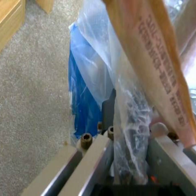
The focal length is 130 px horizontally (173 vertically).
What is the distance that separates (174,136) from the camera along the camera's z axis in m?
0.095

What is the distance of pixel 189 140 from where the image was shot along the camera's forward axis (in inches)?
3.77

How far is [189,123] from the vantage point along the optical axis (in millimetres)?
90

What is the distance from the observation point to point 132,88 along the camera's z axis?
8.6 cm

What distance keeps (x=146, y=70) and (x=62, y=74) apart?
0.453 metres

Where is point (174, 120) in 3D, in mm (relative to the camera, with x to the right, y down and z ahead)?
(53, 12, 89)

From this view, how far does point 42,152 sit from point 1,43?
257 millimetres

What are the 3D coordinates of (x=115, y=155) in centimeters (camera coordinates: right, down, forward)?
(1.2, 3.1, 9.4)

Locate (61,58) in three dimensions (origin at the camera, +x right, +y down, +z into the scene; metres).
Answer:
(-0.136, -0.112, 0.505)

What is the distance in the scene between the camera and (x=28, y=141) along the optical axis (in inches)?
15.38

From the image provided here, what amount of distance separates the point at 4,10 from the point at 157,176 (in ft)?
1.404

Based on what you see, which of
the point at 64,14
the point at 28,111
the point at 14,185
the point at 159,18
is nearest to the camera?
the point at 159,18

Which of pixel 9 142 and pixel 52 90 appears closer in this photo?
pixel 9 142

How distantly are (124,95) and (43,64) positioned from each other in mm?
443

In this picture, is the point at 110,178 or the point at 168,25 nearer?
the point at 168,25

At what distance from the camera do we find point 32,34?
47.1cm

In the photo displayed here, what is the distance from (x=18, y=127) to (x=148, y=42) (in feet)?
1.371

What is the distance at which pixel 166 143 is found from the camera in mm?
83

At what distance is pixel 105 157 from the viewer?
0.086m

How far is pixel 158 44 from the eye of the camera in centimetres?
6.7

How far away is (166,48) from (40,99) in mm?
435

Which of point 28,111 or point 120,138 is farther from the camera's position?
point 28,111

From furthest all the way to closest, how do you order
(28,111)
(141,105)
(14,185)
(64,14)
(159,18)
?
(64,14), (28,111), (14,185), (141,105), (159,18)
